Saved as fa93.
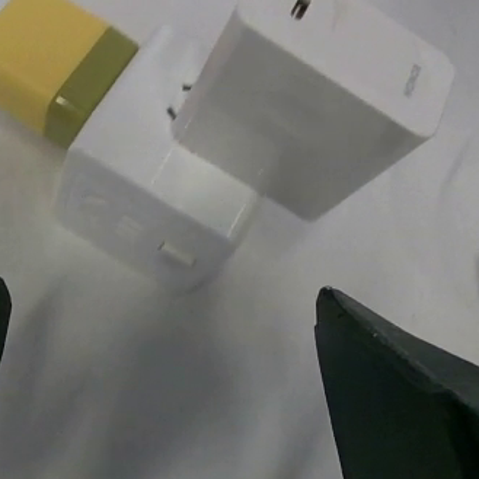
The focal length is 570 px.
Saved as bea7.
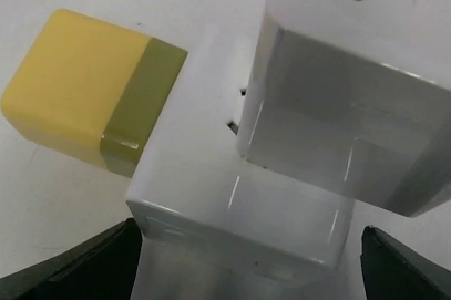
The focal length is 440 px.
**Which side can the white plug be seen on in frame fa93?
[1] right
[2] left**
[1]

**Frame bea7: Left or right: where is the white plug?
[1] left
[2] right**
[2]

